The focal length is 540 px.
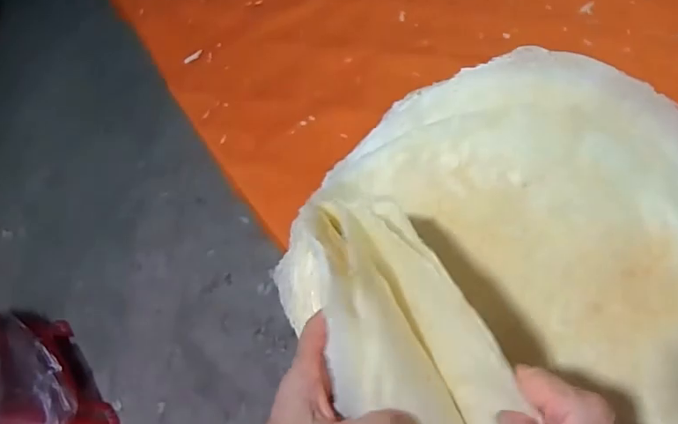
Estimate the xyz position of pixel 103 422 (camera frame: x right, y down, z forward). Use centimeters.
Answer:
(-68.3, 55.9, 133.3)

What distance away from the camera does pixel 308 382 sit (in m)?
0.28

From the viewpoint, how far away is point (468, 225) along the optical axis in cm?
42.5

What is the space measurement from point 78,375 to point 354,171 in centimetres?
129.9

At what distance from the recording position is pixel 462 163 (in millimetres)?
439

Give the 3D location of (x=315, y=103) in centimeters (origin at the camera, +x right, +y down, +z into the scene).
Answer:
(-2.8, -12.0, 59.5)

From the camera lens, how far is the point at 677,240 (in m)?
0.39

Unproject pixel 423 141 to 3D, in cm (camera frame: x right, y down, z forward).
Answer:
(6.9, -5.9, 44.4)

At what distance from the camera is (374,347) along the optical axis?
28.6cm

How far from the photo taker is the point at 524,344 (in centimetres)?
38.1

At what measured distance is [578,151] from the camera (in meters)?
0.43

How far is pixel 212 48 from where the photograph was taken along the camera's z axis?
670 mm

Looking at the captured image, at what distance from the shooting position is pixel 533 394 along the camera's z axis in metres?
0.26
